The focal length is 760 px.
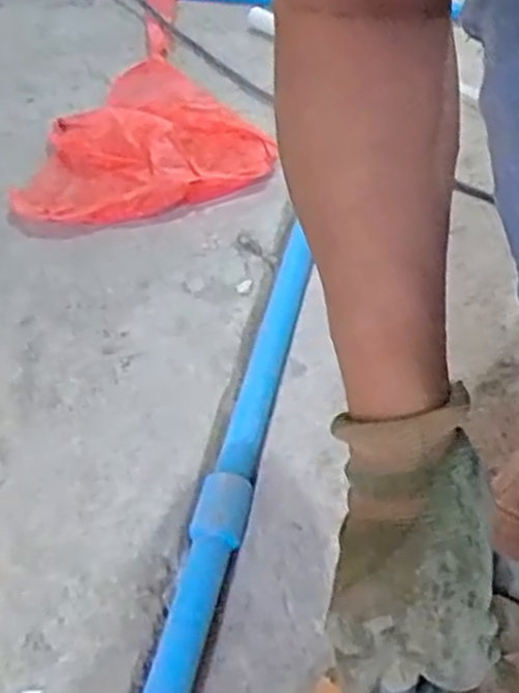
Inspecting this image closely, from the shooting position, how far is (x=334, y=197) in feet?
1.05

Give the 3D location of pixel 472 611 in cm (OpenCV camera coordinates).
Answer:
(7.8, 9.6, 28.7)

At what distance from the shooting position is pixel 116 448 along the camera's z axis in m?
0.56

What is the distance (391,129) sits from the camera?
309mm

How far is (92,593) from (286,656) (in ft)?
0.41

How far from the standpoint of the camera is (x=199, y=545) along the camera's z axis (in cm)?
49.8

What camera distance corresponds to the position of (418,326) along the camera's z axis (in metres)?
0.32

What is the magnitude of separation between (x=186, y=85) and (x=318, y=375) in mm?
413

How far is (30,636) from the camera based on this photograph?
483mm

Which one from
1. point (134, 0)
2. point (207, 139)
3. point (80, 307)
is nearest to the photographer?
point (80, 307)

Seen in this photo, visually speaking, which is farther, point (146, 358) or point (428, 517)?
point (146, 358)

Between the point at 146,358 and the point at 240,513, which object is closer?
the point at 240,513

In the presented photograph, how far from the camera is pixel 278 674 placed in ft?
1.54

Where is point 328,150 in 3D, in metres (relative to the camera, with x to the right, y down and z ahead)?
(0.030, -0.085, 0.318)

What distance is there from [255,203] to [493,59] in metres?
0.50

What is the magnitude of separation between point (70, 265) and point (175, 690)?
35.6cm

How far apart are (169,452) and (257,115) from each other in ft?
1.33

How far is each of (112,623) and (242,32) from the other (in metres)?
0.71

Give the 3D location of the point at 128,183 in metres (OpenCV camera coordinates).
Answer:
(-0.122, -0.153, 0.698)

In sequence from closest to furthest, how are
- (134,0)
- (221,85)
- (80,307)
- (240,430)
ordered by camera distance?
(240,430), (80,307), (221,85), (134,0)

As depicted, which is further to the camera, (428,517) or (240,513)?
(240,513)

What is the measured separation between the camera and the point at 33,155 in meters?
0.77

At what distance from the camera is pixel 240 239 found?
0.68 metres
